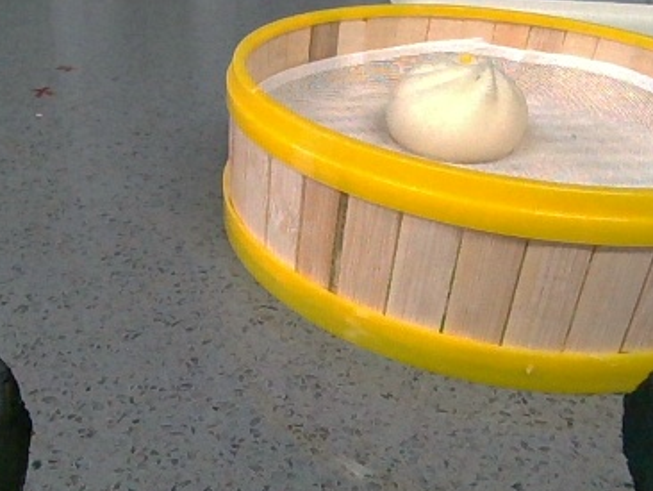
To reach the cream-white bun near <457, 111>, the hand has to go right.
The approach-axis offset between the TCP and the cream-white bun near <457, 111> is 19 centimeters.
